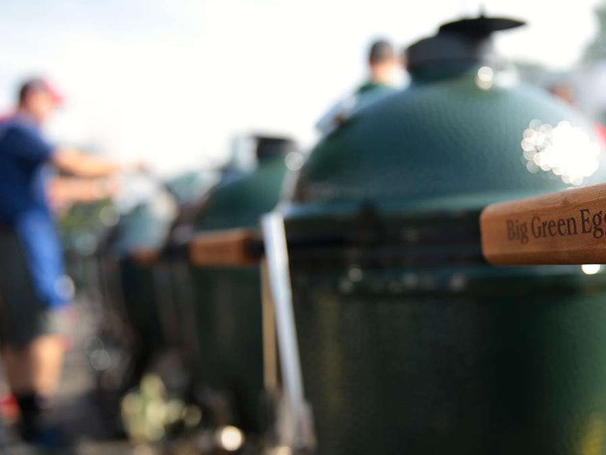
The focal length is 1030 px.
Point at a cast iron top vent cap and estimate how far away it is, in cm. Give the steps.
Location: (457, 44)
Edges: (406, 65), (523, 21)
Apparent size = √((523 − 406)² + (65 − 21)²) = 125 px
Actual size ≈ 17.1 cm
Distance = focal length × actual size ÷ apparent size = 1030 × 17.1 ÷ 125 = 140.9 cm
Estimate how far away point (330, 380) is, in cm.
130.7
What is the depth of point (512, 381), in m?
1.217
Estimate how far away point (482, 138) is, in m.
1.270
